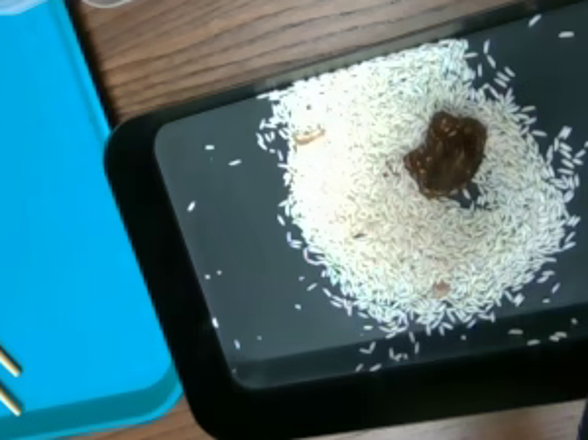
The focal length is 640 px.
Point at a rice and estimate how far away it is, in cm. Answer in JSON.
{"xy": [402, 242], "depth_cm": 33.5}
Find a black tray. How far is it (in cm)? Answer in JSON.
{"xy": [270, 358], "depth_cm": 37.1}
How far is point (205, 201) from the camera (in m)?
0.35
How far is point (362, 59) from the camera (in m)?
0.32
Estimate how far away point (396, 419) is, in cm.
33.4
